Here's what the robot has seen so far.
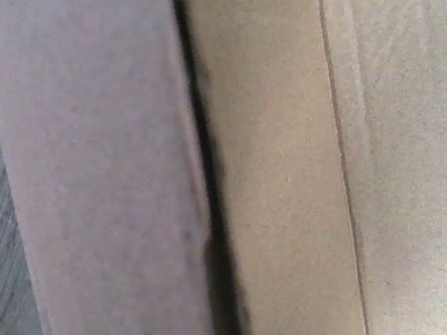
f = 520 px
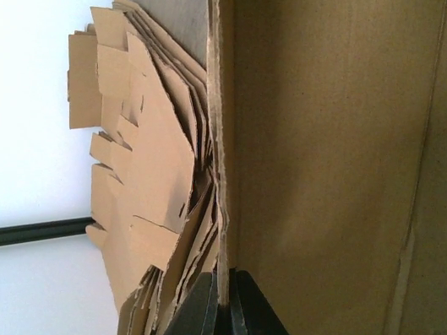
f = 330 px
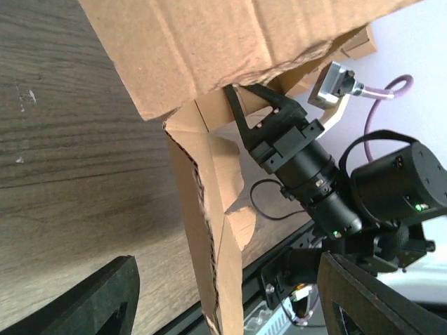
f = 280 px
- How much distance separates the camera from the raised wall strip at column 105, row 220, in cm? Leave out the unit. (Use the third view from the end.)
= 5.6
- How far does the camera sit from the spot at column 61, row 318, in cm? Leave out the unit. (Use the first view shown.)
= 6.0
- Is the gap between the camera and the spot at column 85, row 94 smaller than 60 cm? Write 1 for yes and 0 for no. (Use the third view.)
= 1
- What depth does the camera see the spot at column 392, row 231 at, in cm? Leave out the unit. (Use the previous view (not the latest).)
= 14.6
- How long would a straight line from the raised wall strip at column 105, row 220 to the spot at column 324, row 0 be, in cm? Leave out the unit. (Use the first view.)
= 9.6
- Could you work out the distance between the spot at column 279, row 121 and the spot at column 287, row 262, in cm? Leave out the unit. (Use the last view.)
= 31.4
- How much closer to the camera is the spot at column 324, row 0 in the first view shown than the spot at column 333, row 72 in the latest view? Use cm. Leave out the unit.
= 13.3
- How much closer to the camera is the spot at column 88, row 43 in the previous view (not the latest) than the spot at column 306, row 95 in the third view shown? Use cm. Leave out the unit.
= 20.1
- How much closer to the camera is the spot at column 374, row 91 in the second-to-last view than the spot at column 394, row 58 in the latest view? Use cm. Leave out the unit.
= 48.0
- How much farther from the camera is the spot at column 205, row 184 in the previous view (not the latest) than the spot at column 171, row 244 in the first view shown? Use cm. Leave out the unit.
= 24.5
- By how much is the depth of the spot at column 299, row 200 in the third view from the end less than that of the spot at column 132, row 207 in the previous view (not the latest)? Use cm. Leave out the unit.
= 41.5
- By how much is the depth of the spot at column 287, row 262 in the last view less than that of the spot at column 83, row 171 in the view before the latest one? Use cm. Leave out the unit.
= 22.9
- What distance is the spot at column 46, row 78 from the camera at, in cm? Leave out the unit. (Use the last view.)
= 27.1
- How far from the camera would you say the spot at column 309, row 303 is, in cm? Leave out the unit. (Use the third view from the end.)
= 12.6
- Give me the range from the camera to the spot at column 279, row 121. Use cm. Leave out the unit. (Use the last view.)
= 26.4
